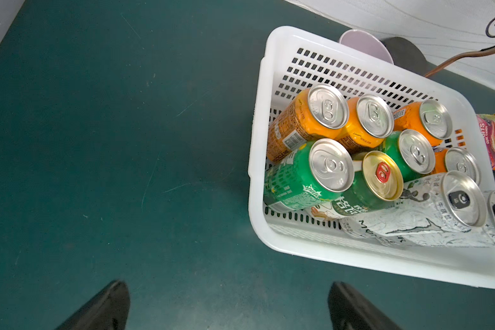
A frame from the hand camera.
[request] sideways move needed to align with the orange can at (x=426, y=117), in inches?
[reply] 10.1 inches to the right
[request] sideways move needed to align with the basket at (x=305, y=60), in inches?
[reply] 4.3 inches to the right
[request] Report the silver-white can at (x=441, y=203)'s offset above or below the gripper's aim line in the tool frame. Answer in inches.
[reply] 1.2 inches down
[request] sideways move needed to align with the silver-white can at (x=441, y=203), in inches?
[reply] 8.0 inches to the right
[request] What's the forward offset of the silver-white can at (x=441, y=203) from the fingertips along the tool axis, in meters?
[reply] ~0.108 meters
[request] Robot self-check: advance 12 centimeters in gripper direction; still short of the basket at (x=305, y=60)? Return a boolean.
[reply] true
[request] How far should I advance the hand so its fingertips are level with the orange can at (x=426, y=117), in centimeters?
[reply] ~21.4 centimeters
